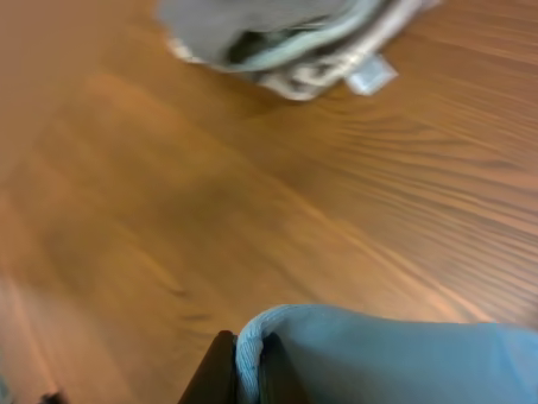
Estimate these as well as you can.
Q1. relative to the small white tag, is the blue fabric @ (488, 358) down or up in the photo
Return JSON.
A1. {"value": "down"}

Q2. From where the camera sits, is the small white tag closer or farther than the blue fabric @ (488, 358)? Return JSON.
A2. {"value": "farther"}

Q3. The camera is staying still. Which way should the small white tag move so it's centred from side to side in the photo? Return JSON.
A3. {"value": "left"}

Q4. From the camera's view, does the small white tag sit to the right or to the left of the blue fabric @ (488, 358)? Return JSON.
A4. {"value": "left"}

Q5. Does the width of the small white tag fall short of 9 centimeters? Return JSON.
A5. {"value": true}

